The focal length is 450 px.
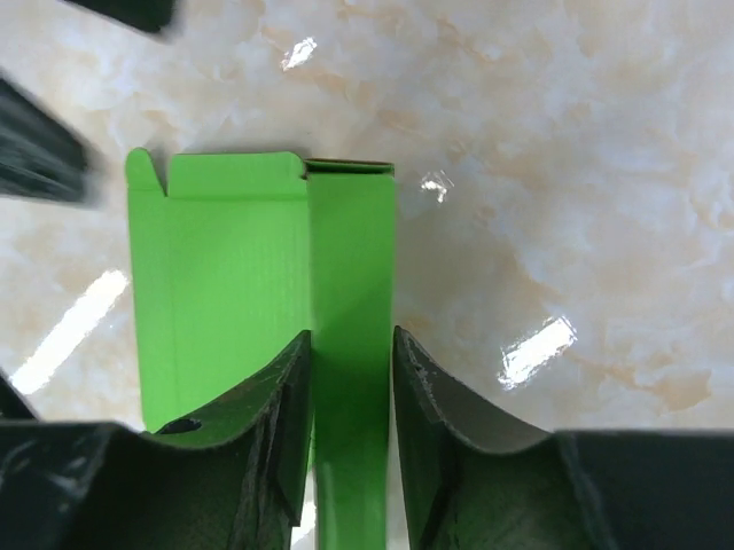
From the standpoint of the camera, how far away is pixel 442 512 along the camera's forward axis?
2.73 inches

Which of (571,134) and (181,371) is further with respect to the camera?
(181,371)

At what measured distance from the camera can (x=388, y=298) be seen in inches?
4.82

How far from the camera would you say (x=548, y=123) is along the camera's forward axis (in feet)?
0.58

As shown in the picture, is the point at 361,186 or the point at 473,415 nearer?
the point at 473,415

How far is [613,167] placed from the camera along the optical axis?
17.4 cm

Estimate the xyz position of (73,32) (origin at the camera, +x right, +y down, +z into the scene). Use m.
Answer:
(-0.145, -0.122, 0.219)

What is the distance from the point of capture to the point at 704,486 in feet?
0.10

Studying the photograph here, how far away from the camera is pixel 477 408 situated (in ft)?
0.28

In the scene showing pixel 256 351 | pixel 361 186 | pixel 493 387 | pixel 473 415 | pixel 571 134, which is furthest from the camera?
pixel 256 351

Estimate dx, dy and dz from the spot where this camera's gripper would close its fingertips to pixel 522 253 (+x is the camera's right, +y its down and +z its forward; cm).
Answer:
(6.8, -3.1, 3.8)

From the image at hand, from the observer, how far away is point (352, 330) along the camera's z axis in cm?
12.4

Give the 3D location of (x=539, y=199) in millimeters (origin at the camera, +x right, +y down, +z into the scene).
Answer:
(70, -32, 182)

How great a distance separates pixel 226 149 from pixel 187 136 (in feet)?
0.07

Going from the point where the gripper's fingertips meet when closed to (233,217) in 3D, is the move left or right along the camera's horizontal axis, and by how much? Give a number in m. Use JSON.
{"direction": "left", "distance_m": 0.059}

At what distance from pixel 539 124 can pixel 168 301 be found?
0.629 feet

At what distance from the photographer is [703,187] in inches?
6.62

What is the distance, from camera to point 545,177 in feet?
0.59

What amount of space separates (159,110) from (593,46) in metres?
0.19

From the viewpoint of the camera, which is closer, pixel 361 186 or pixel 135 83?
pixel 361 186

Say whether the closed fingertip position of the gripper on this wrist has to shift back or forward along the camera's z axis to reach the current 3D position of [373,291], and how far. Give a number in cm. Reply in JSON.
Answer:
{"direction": "back", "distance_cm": 2.7}

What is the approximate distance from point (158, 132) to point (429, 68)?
0.433 ft

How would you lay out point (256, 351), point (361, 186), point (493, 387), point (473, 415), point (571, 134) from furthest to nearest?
point (256, 351) > point (493, 387) > point (571, 134) > point (361, 186) > point (473, 415)

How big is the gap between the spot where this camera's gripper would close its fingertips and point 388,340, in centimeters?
2.7

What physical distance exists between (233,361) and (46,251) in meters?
0.12

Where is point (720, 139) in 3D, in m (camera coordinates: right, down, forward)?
(0.131, -0.052, 0.165)

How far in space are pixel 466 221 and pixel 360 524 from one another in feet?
0.40
